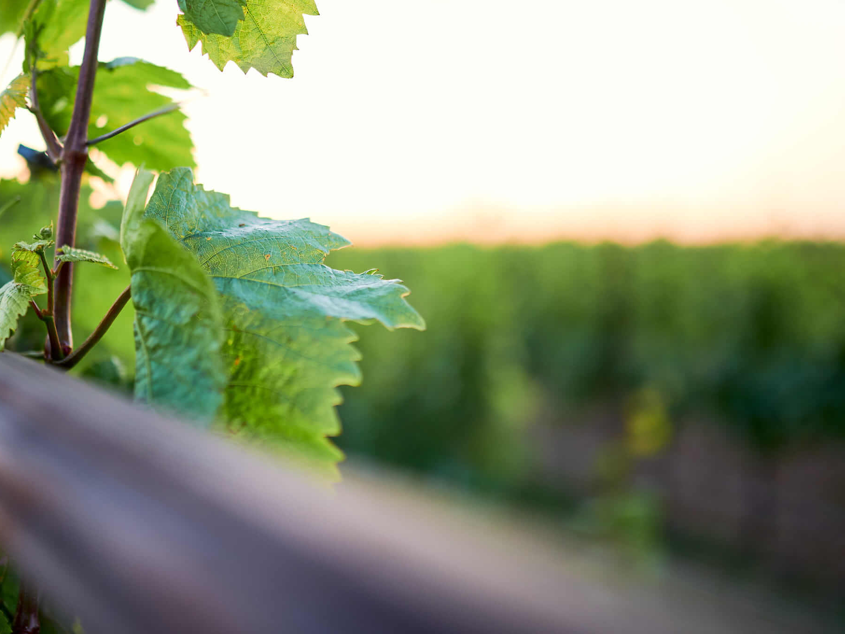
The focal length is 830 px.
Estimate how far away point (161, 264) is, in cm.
24.9
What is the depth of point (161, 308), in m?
0.247
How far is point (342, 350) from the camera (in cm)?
26.5
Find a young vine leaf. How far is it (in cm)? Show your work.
Position in the image: (278, 313)
Opposite edges: (185, 168), (333, 474)
Size in pixels = sqrt((333 - 185)**2 + (474 - 168)**2) = 340 px
Actual size ~ 11.1 cm
Distance from the camera = focal length * actual size / size in pixels = 830 * 11.1 / 340 = 27.1 cm
